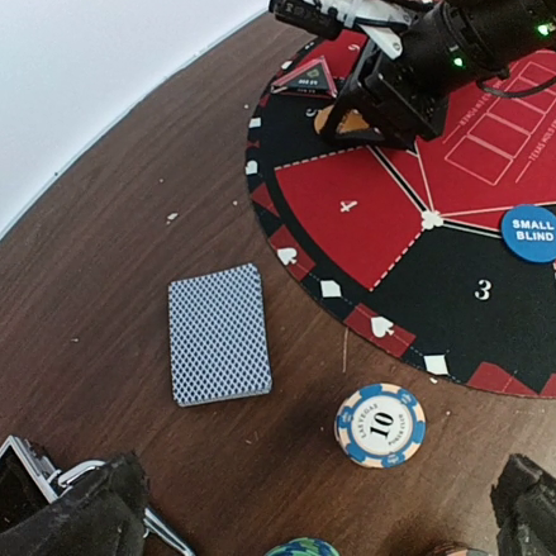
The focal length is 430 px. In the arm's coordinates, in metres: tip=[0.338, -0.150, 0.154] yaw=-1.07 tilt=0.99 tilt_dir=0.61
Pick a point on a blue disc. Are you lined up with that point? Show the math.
Blue disc: at (533, 232)
Going straight down, the gripper lands at: (363, 495)
Gap right in the image ≈ 0.128 m
Gap up in the image ≈ 0.161 m
Image right, in the arm's axes = (cos(yaw), sin(yaw)) = (cos(-1.07), sin(-1.07)) = (0.480, -0.877)
Image up, in the arm's axes = (-sin(yaw), cos(yaw)) = (0.877, 0.480)
Move = gap right × image right + gap up × image up = 0.128 × (0.480, -0.877) + 0.161 × (0.877, 0.480) = (0.203, -0.035) m
New position = tip + move = (0.338, -0.150) + (0.203, -0.035) = (0.541, -0.185) m
Distance to move = √(0.203² + (-0.035)²) = 0.206 m
Lined up (within 0.02 m)? 0.206 ≥ 0.02, so no
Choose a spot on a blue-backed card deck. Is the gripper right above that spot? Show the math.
Blue-backed card deck: at (218, 340)
Going straight down, the gripper lands at: (363, 495)
Gap right in the image ≈ -0.086 m
Gap up in the image ≈ 0.093 m
Image right, in the arm's axes = (cos(yaw), sin(yaw)) = (cos(-1.07), sin(-1.07)) = (0.480, -0.877)
Image up, in the arm's axes = (-sin(yaw), cos(yaw)) = (0.877, 0.480)
Move = gap right × image right + gap up × image up = -0.086 × (0.480, -0.877) + 0.093 × (0.877, 0.480) = (0.040, 0.120) m
New position = tip + move = (0.338, -0.150) + (0.040, 0.120) = (0.378, -0.030) m
Distance to move = √(0.040² + 0.120²) = 0.126 m
Lined up (within 0.02 m)? 0.126 ≥ 0.02, so no
